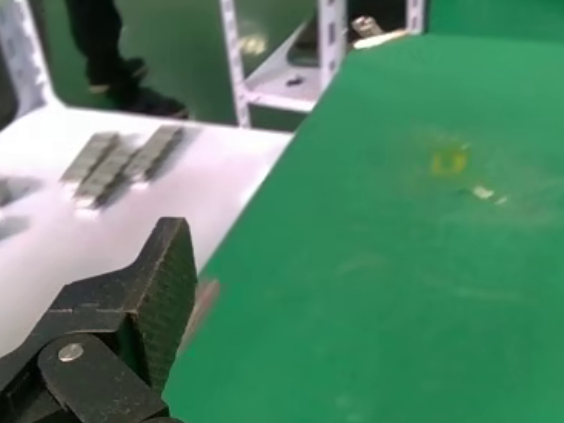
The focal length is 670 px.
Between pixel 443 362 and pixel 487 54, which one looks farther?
pixel 487 54

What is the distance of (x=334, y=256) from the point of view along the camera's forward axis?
0.54m

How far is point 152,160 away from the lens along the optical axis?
0.90 meters

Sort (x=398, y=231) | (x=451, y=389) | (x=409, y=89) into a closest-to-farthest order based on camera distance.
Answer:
(x=451, y=389)
(x=398, y=231)
(x=409, y=89)

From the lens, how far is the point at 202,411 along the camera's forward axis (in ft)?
1.43

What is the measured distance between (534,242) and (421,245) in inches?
3.64

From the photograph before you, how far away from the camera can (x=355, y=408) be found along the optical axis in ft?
1.39

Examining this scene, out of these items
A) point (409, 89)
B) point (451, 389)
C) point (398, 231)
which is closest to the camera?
point (451, 389)

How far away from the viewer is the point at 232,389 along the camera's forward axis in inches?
17.51

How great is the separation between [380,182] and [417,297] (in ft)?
0.50

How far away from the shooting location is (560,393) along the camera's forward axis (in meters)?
0.41

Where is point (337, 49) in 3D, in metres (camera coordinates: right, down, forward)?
(0.071, -0.204, 0.835)

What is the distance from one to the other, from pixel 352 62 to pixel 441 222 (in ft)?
1.10

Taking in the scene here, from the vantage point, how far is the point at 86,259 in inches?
30.47

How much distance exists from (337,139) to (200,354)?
294 millimetres

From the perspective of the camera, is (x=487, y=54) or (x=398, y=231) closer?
(x=398, y=231)

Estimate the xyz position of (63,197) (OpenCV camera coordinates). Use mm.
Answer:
(-270, -18, 873)

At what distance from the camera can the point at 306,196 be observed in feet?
2.00

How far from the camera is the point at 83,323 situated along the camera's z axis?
121mm

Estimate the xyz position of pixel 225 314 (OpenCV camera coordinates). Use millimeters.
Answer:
(-40, 75, 502)

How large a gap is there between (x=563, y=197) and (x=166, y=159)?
0.54 meters

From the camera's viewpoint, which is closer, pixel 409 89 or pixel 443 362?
pixel 443 362

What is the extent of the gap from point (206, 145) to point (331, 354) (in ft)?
1.74
